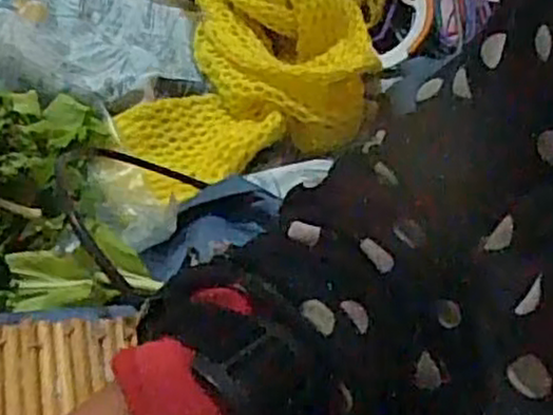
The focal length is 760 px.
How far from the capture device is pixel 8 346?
0.972 ft

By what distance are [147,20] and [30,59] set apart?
111mm

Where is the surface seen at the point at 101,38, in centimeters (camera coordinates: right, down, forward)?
(-13.2, -12.7, 55.5)

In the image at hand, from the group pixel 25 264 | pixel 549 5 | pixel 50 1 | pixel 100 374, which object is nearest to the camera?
pixel 549 5

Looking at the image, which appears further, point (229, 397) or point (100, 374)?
point (100, 374)

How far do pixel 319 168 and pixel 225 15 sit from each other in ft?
0.465

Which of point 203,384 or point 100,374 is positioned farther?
point 100,374

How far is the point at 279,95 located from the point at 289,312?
0.261m

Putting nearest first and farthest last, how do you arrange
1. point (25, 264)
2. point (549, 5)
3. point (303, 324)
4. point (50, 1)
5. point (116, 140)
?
1. point (549, 5)
2. point (303, 324)
3. point (25, 264)
4. point (116, 140)
5. point (50, 1)

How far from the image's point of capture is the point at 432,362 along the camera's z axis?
268 millimetres

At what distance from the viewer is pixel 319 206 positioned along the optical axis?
295 mm

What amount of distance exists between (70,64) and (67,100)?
3.7 centimetres

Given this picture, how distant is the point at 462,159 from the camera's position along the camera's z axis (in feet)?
0.875

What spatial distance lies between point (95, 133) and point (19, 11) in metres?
0.144

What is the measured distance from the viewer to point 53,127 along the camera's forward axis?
1.555ft

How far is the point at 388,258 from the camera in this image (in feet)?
0.906

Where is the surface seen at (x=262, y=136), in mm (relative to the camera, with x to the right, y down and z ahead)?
(-9, -46, 487)

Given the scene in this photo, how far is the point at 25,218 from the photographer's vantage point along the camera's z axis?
0.397m

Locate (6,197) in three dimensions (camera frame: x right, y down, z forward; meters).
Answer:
(-0.141, -0.005, 0.394)

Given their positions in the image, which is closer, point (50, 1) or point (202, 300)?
point (202, 300)

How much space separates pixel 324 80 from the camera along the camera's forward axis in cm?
47.0

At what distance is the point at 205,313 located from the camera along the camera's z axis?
0.261m

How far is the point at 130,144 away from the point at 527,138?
0.977 feet
